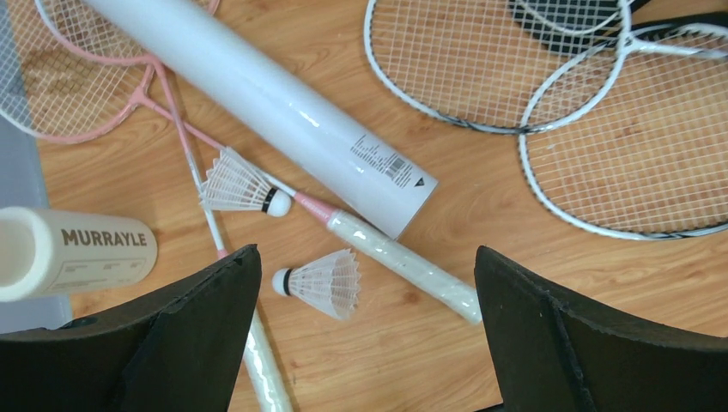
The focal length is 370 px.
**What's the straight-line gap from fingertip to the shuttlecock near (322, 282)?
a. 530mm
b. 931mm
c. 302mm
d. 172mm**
d. 172mm

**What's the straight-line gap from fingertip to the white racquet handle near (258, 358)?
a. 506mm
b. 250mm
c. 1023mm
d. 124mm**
b. 250mm

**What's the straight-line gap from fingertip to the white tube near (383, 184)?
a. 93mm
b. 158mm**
b. 158mm

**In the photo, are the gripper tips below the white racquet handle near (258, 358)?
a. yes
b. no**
b. no

